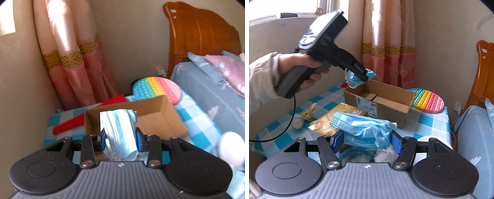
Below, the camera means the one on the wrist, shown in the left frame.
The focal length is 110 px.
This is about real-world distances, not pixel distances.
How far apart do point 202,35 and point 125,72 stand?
96.5 centimetres

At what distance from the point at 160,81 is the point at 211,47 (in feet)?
3.58

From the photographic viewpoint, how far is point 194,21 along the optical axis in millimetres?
742

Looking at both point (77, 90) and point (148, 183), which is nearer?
point (148, 183)

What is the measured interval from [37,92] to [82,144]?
1.251 feet

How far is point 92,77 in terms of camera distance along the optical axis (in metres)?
0.52

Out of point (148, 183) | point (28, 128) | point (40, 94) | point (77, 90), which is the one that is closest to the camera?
point (148, 183)

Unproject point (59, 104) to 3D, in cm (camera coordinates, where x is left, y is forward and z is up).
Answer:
(31.0, 51.2, -0.7)

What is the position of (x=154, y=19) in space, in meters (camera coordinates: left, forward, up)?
(-0.309, 0.817, 0.769)

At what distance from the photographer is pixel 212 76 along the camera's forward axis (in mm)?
666

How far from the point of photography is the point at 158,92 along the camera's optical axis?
1.391 feet

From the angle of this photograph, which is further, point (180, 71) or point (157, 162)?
point (180, 71)

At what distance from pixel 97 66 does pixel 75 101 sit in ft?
0.68

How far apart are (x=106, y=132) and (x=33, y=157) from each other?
0.280ft

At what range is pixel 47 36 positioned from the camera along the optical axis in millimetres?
329

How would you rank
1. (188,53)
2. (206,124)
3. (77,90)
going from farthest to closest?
(188,53) → (77,90) → (206,124)

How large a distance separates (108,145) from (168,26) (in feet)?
3.94

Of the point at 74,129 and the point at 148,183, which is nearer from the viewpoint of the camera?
the point at 148,183

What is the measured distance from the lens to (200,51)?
887 millimetres

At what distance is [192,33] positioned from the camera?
2.590 ft

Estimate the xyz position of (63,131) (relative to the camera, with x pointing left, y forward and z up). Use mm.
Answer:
(190, 336, -95)

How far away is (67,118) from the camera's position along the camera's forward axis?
1.237ft

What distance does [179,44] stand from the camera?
2.719 feet
